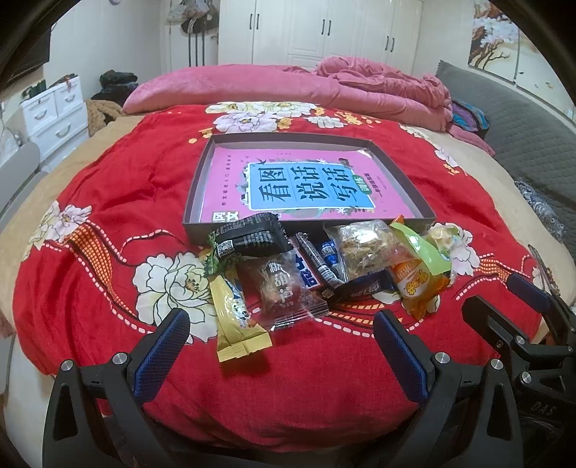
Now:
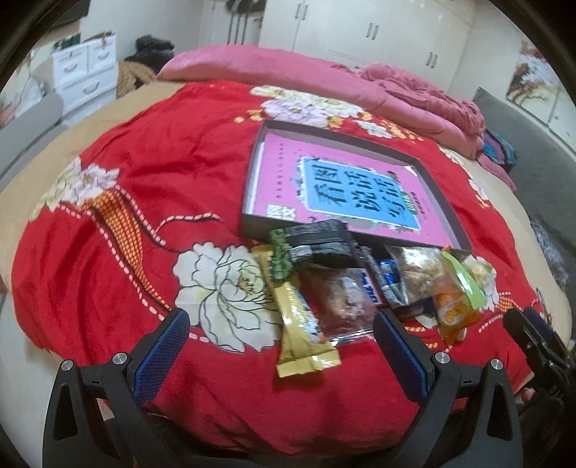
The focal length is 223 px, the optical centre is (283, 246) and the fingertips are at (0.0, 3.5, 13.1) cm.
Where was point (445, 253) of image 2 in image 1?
[396, 224]
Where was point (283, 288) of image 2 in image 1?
[216, 282]
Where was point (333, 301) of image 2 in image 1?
[265, 287]
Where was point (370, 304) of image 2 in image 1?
[301, 285]
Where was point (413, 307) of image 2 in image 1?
[363, 284]
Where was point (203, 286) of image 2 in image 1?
[155, 290]
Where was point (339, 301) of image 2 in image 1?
[270, 287]
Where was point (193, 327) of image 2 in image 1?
[150, 325]
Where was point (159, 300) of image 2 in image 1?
[124, 308]
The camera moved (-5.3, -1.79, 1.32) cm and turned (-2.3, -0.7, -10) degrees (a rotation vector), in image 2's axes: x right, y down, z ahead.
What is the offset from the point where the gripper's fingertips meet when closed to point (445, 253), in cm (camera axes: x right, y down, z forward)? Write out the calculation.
In image 1: (396, 224)
Lens distortion: too large to triangulate
Depth by eye: about 19.8 cm
Right of the camera: about 17.8 cm
Down from the camera: about 0.7 cm
From the fingertips = (right, down, depth) - fingertips = (17.8, 0.7, 19.8) - (0.0, 3.5, 13.1) = (17.8, -2.8, 6.7) cm
Between the fingers? no
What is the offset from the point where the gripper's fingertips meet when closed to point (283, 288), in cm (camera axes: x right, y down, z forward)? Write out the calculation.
In image 1: (216, 282)
Lens distortion: small
With the camera's turn undone = (216, 282) rotated by (2.3, 0.7, 10) degrees = (215, 261)
Disparity in x = 215 - 283 = -68 px
Pixels from centre = 215 - 283 = -68 px
Depth = (focal length * move right - pixels from centre * move ahead) / disparity = (223 * (-5.3) - (-68) * 1.32) / (-68) = (-1181.9 - (-89.76)) / (-68) = -1092.14 / (-68) = 16.1 cm
Right of the camera = (x - centre x) * depth / focal length = (283 - 283) * 16.1 / 223 = 0.0 cm
Down from the camera = (y - centre y) * depth / focal length = (288 - 246) * 16.1 / 223 = 3.0 cm
From the fingertips = (right, down, depth) - fingertips = (0.0, 3.0, 16.1) - (0.0, 3.5, 13.1) = (0.0, -0.5, 3.0) cm
Between the fingers? no
